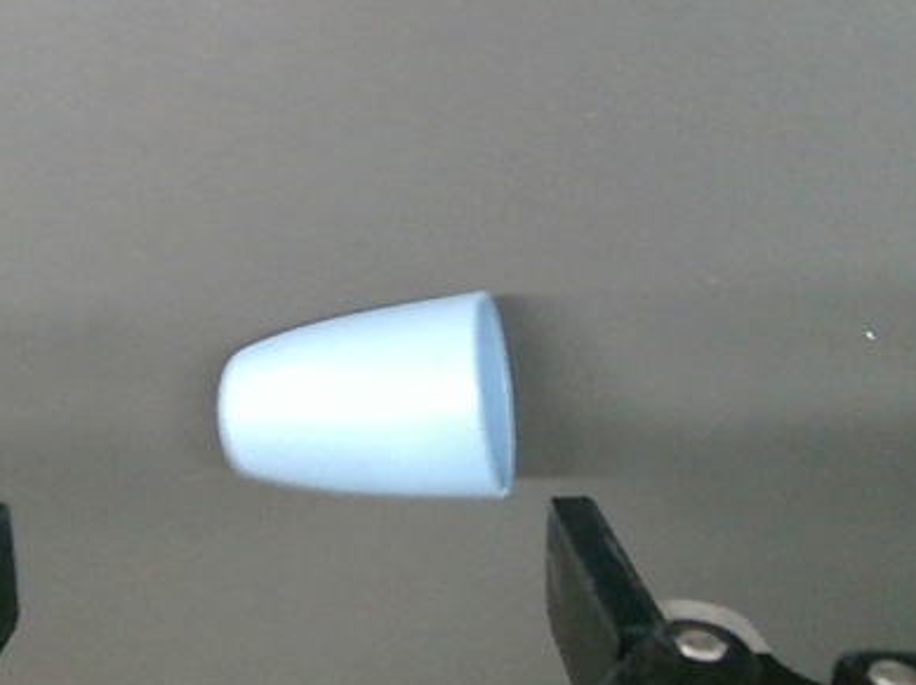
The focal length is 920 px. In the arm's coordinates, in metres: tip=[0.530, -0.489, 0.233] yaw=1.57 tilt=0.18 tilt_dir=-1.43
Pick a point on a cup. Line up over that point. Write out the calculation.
Cup: at (373, 403)
Where the gripper would land: (406, 318)
Offset right in the image ≈ -0.010 m
Offset up in the image ≈ -0.026 m
Image right, in the arm's axes = (cos(yaw), sin(yaw)) = (cos(1.57), sin(1.57)) = (0.001, 1.000)
Image up, in the arm's axes = (-sin(yaw), cos(yaw)) = (-1.000, 0.001)
Move = offset right · image right + offset up · image up = -0.010 · (0.001, 1.000) + (-0.026) · (-1.000, 0.001) = (0.026, -0.010) m
Goal = tip + move = (0.530, -0.489) + (0.026, -0.010) = (0.556, -0.499) m
Length of the move = √(0.026² + (-0.010)²) = 0.028 m
Already lined up (within 0.02 m)? 0.028 ≥ 0.02, so no
